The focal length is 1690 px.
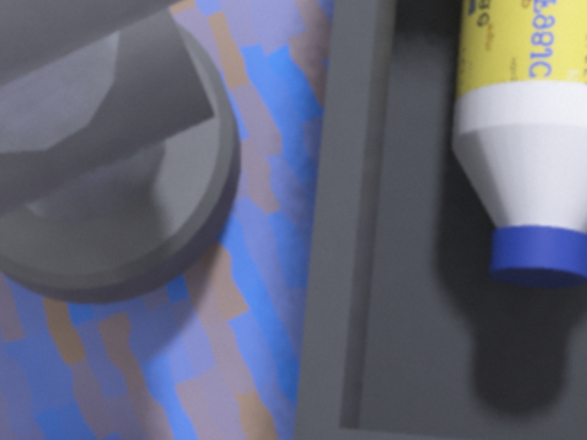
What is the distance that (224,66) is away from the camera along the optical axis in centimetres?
58.8

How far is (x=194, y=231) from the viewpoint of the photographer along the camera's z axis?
1.779ft

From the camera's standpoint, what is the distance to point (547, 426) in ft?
1.798

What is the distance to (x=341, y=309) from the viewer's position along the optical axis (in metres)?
0.443

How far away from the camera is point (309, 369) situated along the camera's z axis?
44.0 cm

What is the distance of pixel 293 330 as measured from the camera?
1.852 feet

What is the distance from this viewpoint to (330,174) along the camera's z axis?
0.452 meters

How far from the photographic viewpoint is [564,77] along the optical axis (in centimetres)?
51.4
